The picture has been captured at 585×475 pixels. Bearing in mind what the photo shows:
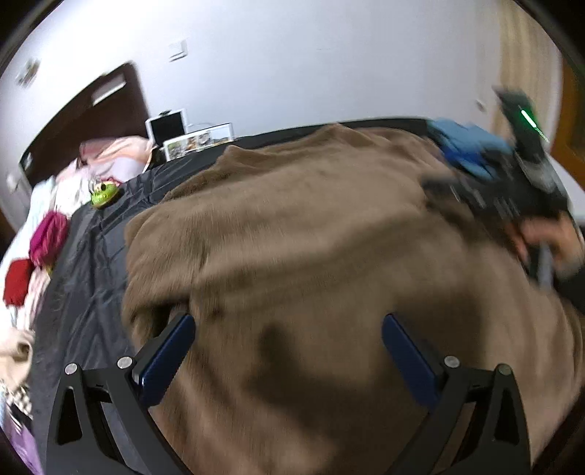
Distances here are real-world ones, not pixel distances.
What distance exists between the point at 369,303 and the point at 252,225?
125 mm

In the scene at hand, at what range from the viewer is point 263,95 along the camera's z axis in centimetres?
85.2

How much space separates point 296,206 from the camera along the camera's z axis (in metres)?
0.221

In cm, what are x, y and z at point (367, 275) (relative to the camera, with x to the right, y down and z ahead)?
(6.7, 2.1, 18.2)

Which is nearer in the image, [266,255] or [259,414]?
[259,414]

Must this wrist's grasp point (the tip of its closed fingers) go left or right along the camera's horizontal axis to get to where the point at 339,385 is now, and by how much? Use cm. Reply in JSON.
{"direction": "right", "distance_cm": 3.4}

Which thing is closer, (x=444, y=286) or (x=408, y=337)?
(x=408, y=337)

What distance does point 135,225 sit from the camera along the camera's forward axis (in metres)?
0.227

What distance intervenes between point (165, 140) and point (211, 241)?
3.075 ft

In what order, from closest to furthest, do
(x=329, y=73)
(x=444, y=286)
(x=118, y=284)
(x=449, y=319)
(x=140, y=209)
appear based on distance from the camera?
(x=449, y=319) → (x=444, y=286) → (x=118, y=284) → (x=140, y=209) → (x=329, y=73)

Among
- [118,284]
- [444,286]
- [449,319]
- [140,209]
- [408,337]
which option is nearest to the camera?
[408,337]

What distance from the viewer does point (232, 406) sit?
121mm

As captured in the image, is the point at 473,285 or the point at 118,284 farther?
the point at 118,284

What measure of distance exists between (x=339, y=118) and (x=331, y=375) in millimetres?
1098

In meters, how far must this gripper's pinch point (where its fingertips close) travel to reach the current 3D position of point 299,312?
0.040

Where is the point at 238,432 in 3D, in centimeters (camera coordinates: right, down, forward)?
(-3.2, 11.7, 10.7)

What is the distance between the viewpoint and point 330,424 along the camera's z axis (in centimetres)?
10.9

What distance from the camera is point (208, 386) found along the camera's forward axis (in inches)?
5.11

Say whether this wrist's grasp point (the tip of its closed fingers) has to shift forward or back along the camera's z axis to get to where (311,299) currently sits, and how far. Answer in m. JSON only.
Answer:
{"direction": "forward", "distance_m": 0.044}

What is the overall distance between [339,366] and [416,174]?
23.8cm

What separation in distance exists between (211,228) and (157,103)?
1.127 meters

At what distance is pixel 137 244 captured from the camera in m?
0.190

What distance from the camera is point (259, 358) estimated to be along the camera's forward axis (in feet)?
0.474

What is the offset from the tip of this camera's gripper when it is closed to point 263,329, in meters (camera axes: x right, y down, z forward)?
(-0.018, 0.024, 0.029)

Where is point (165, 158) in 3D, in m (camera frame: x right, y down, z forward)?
(-0.586, -0.437, 0.888)

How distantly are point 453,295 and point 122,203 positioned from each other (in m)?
0.521

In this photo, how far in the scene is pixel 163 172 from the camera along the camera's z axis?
401mm
